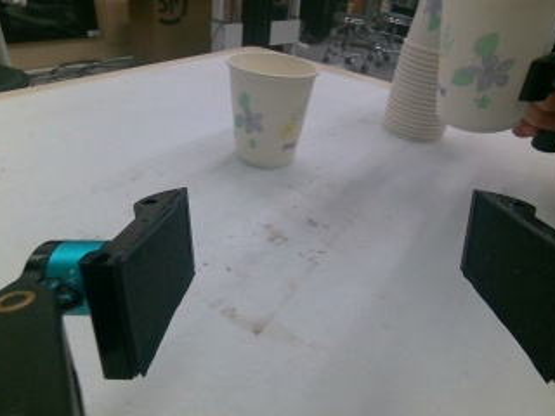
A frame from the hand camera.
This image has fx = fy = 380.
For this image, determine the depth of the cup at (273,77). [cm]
approximately 27.0 cm
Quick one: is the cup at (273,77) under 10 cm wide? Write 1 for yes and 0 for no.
1
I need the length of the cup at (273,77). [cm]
approximately 10.1 cm
